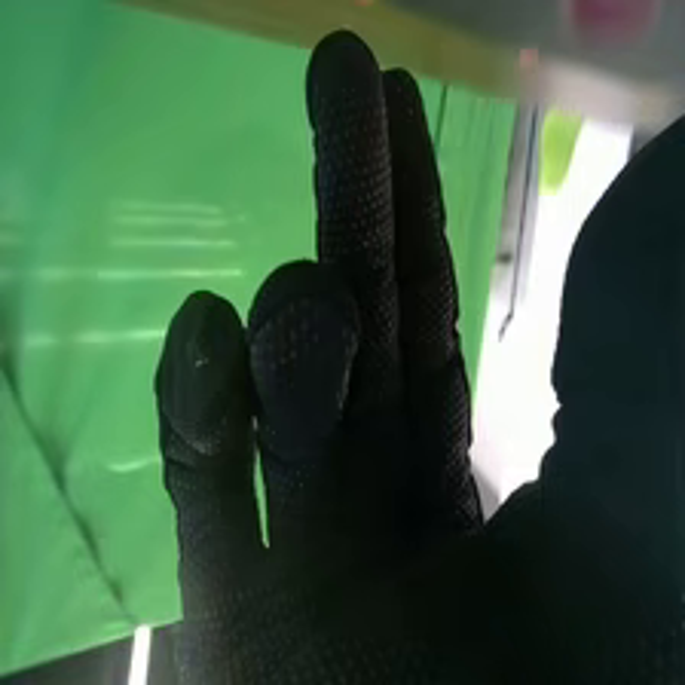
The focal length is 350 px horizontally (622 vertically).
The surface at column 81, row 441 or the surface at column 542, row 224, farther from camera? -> surface at column 542, row 224
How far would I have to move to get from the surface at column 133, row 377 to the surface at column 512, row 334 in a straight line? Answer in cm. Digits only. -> 274.3
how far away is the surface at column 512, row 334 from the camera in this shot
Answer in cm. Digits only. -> 289.0
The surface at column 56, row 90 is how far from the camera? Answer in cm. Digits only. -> 85.8
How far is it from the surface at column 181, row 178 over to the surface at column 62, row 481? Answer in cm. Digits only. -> 66.3
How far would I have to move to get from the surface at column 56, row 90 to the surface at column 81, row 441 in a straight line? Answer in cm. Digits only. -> 58.9
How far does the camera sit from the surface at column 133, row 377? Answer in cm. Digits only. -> 110.6
